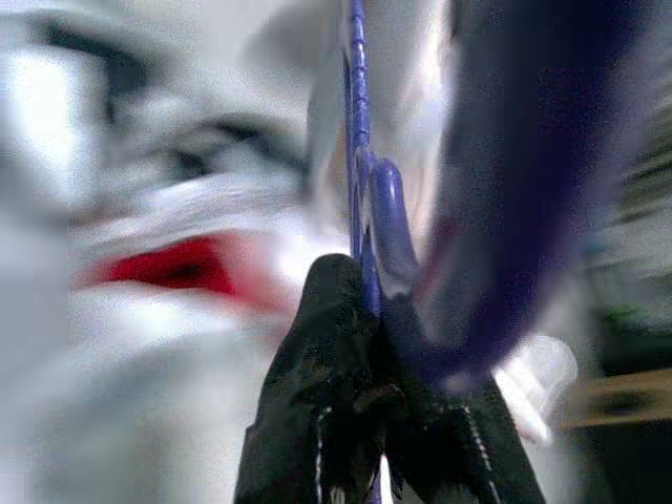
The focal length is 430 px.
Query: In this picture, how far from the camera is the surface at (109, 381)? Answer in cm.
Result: around 14.2 cm
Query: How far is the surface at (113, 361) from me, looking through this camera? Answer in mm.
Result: around 147 mm
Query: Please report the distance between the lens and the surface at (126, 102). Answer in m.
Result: around 0.190 m
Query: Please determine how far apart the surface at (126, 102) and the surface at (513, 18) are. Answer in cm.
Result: around 18.3 cm
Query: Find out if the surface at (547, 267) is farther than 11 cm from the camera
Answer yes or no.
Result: no
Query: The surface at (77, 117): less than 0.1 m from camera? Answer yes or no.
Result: no
